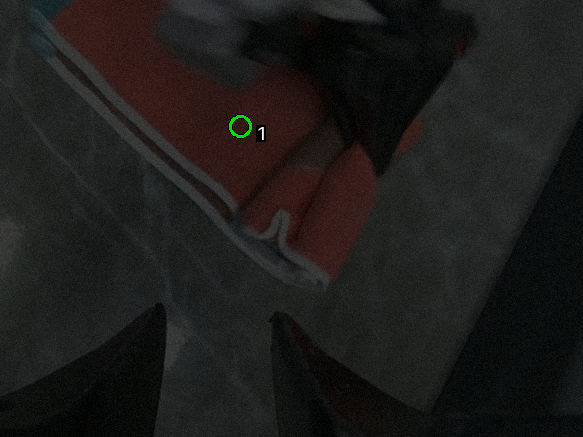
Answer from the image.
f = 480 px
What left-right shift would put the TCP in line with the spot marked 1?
right by 5 mm

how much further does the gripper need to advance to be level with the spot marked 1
170 mm

